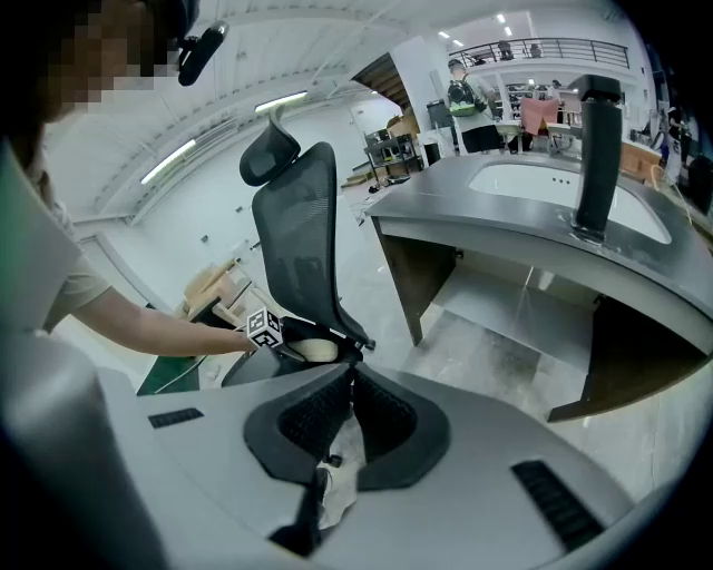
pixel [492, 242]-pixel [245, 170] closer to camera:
pixel [492, 242]
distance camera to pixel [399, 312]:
105.0 centimetres
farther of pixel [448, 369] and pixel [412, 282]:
pixel [448, 369]
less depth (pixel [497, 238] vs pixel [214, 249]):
pixel [497, 238]
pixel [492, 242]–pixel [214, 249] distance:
515.8 centimetres
